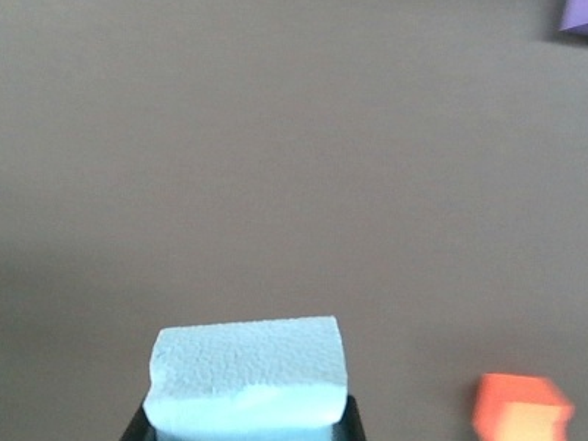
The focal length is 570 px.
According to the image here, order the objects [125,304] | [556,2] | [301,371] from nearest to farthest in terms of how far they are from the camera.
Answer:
[301,371]
[556,2]
[125,304]

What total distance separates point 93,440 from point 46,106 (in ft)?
1.209

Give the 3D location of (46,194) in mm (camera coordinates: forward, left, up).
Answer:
(570, 253, 27)

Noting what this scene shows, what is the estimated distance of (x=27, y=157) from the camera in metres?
0.563

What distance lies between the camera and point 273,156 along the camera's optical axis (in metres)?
0.563

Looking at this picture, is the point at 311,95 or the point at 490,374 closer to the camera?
the point at 311,95

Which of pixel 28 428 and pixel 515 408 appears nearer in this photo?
pixel 515 408

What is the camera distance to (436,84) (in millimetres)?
550

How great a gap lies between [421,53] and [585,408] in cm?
41.8

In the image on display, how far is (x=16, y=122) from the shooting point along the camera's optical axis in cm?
55.6

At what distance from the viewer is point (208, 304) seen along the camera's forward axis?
0.593 meters

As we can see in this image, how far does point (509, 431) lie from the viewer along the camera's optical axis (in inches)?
21.82

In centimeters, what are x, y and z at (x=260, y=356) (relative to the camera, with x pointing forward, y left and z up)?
(15.6, 0.9, -3.8)

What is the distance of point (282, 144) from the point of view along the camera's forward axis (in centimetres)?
56.1

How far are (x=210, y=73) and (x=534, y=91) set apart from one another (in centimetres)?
31.1

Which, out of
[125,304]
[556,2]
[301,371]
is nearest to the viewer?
[301,371]

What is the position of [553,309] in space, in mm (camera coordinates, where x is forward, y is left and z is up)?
(595, -270, -93)

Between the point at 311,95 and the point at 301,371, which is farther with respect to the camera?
the point at 311,95

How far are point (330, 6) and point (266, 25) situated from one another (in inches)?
2.47

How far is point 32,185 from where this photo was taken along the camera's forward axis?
1.863ft

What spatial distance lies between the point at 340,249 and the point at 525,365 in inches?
9.30

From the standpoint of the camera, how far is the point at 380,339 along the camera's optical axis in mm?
600

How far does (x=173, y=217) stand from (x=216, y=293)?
0.299 ft
